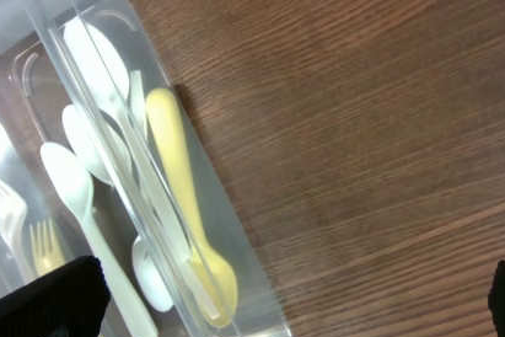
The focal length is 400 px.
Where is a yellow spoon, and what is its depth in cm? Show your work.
Pixel: (162, 108)
Edge pixels: (161, 88), (227, 324)
Size in the image = sqrt((227 - 161)**2 + (324 - 88)**2) = 245 px
Physical size ~ 15.7 cm
Distance from the camera = focal length * physical size / size in the image = 400 * 15.7 / 245 = 25.6 cm
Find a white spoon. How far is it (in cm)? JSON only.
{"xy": [70, 177], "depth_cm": 26.8}
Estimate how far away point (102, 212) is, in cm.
27.3
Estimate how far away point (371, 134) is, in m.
0.24
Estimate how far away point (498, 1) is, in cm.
21.6
